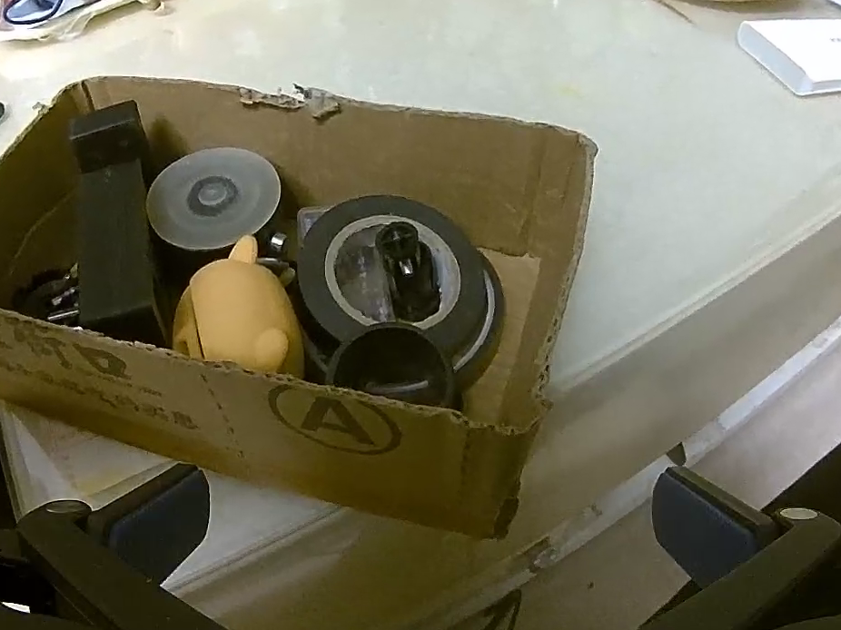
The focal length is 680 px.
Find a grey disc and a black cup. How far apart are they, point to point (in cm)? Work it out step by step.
Grey disc: at (212, 200), depth ~ 26.8 cm
Black cup: at (389, 372), depth ~ 20.5 cm
Gap across the image ~ 10.1 cm
Depth gap = 26.8 - 20.5 = 6.3 cm
Distance = sqrt(gap across the image**2 + depth gap**2) = sqrt(10.1**2 + 6.3**2) = 11.9 cm
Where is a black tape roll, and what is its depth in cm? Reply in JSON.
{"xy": [393, 268], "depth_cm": 26.2}
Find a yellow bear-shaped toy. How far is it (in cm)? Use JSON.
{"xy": [239, 313], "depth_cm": 21.9}
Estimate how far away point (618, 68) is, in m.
0.421
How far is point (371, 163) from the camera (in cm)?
28.1
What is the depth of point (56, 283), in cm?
25.9
